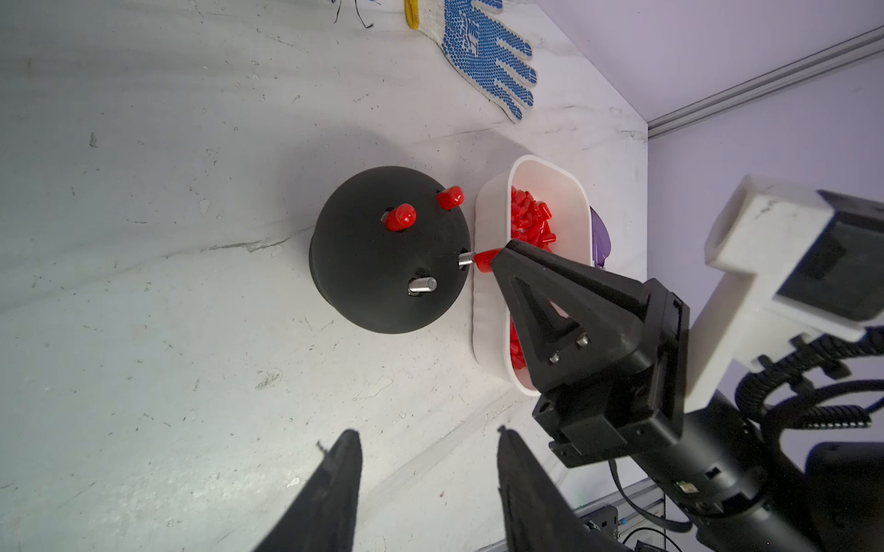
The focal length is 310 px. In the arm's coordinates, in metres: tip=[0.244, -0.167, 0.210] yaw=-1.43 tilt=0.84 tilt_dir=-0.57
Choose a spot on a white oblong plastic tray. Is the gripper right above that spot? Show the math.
White oblong plastic tray: at (554, 186)
Spot straight below the gripper: (293, 365)
Error right in the image ≈ 0.299 m
Error up in the image ≈ 0.195 m
Image right, in the arm's axes = (cos(yaw), sin(yaw)) = (cos(-1.43), sin(-1.43)) = (0.140, -0.990)
Image up, in the arm's axes = (-sin(yaw), cos(yaw)) = (0.990, 0.140)
Move = error right × image right + error up × image up = 0.299 × (0.140, -0.990) + 0.195 × (0.990, 0.140) = (0.235, -0.269) m
Target = tip + move = (0.244, -0.167) + (0.235, -0.269) = (0.479, -0.436) m
Distance to move = √(0.235² + (-0.269)²) = 0.357 m
Lined up (within 0.02 m)? 0.357 ≥ 0.02, so no
